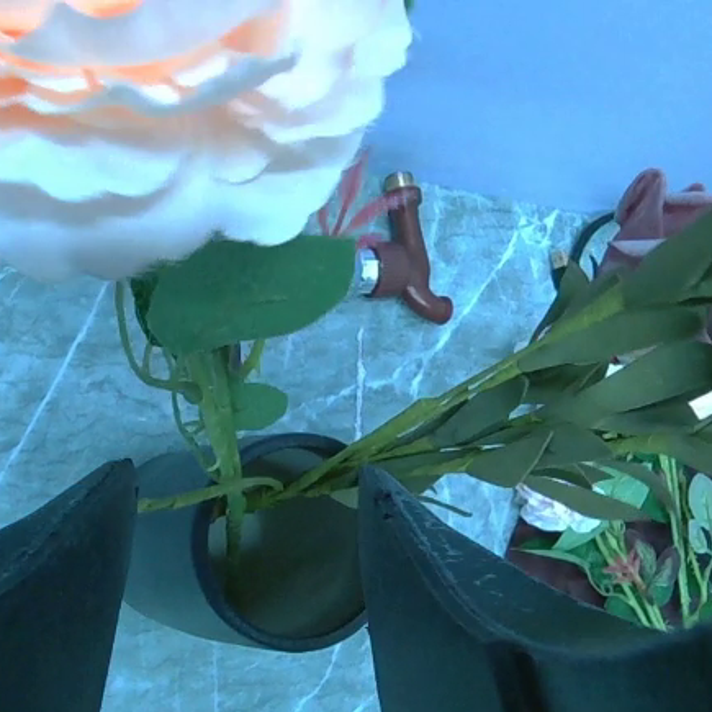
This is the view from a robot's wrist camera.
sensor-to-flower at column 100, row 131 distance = 8.6 centimetres
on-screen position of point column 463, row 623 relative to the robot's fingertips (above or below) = below
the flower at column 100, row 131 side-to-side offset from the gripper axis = 1.5 centimetres to the left
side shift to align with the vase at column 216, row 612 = 1.2 centimetres to the left
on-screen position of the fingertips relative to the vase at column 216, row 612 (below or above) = above
